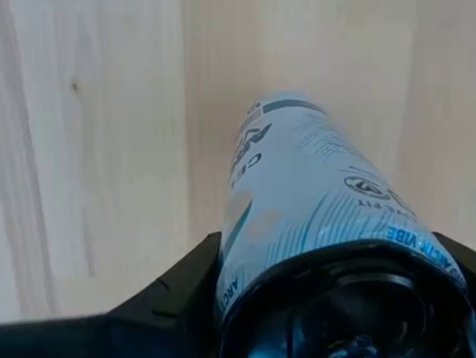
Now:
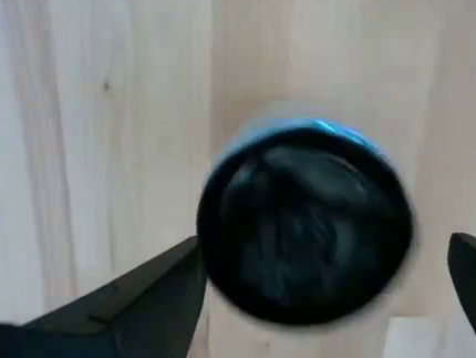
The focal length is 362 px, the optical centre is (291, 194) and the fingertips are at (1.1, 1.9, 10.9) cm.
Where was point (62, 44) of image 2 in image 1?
[25, 44]
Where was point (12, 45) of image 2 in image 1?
out of view
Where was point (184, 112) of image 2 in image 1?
[157, 113]
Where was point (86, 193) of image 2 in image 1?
[59, 198]
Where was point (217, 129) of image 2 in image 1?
[193, 130]
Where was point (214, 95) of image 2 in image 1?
[187, 95]
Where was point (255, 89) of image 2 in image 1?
[230, 86]
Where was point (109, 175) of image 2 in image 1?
[81, 179]
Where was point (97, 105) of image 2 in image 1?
[66, 106]
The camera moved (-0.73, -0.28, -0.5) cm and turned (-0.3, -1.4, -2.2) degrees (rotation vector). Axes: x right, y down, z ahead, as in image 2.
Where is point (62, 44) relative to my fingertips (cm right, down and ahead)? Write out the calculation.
Match in image 1: (25, 44)
Lens distortion: small, but there's too little parallax to triangulate reliably
Depth: about 20.9 cm
Right of the camera: about -13.4 cm
Down from the camera: about -8.8 cm
Offset = (right, down, depth) - fingertips = (-13.4, -8.8, 20.9) - (1.1, 1.9, 10.9) = (-14.5, -10.7, 10.0) cm
Between the fingers? no
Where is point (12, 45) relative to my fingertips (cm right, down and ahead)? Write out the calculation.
Match in image 1: out of view, so can't triangulate
Depth: about 20.8 cm
Right of the camera: about -16.2 cm
Down from the camera: about -8.7 cm
Offset = (right, down, depth) - fingertips = (-16.2, -8.7, 20.8) - (1.1, 1.9, 10.9) = (-17.3, -10.6, 9.9) cm
Between the fingers? no
